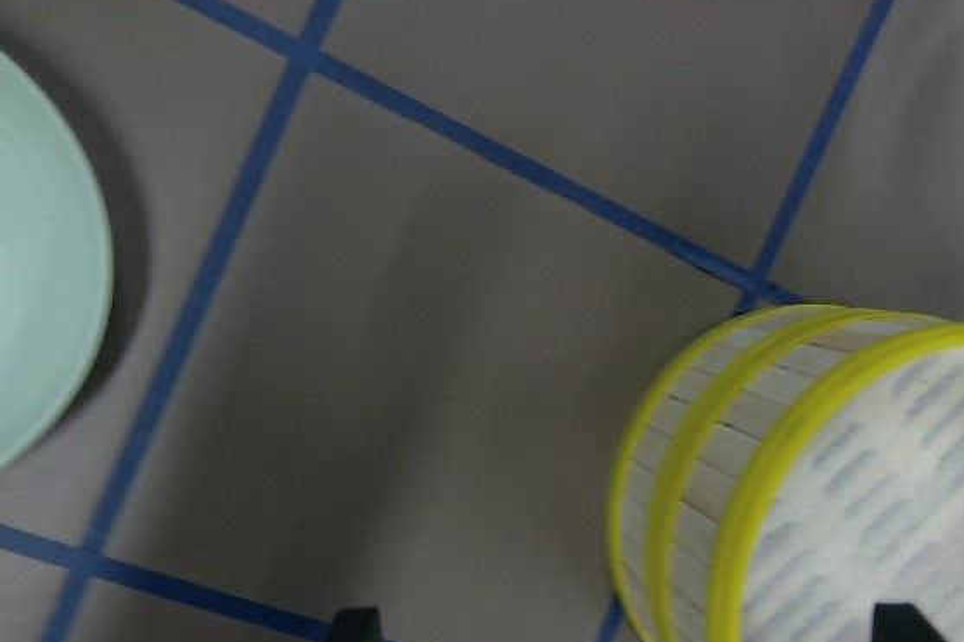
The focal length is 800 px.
> Along the line the hand is pointing, how far ahead of the fingertips does the pale green plate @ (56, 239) lie?
6.3 in.
> by how far is the pale green plate above or below the gripper axis in the wrist cam image
Up: 3.1 in.
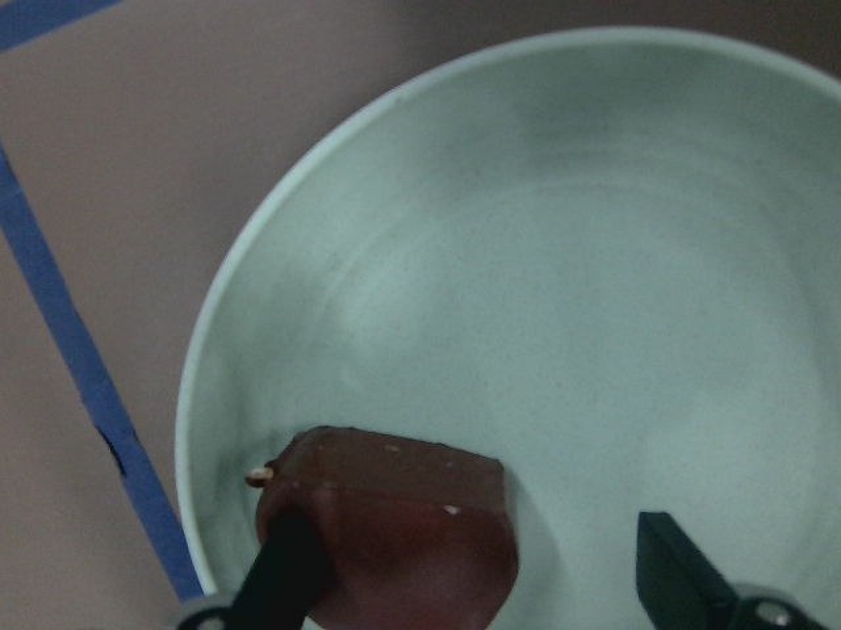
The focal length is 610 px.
> by how far is the pale green plate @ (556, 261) above or below the gripper axis in the wrist cam image
Up: 2.8 in.
